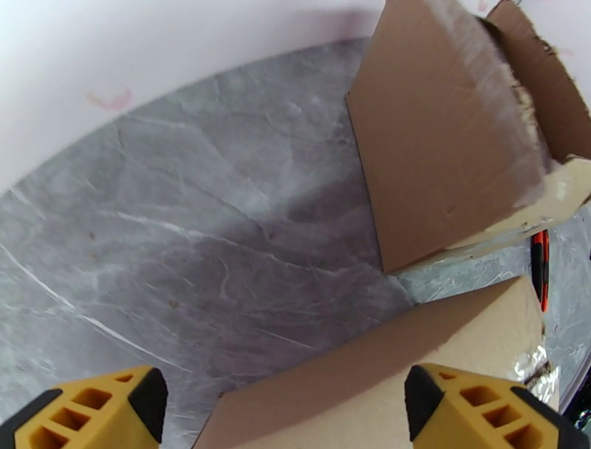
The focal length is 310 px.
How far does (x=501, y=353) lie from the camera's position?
13.6 cm

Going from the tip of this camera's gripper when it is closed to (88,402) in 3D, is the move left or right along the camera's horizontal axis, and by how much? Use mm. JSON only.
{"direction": "left", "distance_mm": 59}

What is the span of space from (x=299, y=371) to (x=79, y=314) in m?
0.234

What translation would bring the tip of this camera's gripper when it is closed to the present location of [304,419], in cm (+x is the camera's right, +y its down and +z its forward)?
(0.5, 3.7, 3.1)

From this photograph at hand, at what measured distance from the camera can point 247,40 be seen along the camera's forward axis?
333 millimetres

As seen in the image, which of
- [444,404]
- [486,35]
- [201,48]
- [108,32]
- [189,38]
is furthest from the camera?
[201,48]

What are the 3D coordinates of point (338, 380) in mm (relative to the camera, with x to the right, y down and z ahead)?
(29, 88, 167)

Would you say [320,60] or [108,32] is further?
[320,60]

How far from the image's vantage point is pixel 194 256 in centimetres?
29.7

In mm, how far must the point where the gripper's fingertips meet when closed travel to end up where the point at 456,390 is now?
50

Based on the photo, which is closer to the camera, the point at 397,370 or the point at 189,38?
the point at 397,370

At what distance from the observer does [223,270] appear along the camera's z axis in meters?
0.296

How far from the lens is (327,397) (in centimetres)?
14.2

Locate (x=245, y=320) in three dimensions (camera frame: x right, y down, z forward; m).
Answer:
(-0.041, 0.084, 0.286)

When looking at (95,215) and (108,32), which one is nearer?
(108,32)

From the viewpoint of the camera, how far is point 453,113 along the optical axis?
17.1 centimetres

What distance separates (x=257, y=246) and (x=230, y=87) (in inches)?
8.18

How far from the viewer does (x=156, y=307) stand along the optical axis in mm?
278

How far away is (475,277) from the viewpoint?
32.6 cm

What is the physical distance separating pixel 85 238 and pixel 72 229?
0.024 m

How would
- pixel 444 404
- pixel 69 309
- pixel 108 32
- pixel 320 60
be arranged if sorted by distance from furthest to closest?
1. pixel 320 60
2. pixel 69 309
3. pixel 108 32
4. pixel 444 404

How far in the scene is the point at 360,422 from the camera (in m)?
0.118

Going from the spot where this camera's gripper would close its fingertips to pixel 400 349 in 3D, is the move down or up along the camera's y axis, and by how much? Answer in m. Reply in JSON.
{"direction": "down", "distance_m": 0.023}

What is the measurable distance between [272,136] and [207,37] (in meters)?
0.147

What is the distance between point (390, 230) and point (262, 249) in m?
0.126

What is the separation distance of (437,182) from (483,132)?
6.2cm

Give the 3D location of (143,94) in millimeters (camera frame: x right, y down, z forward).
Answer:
(-180, -170, 325)
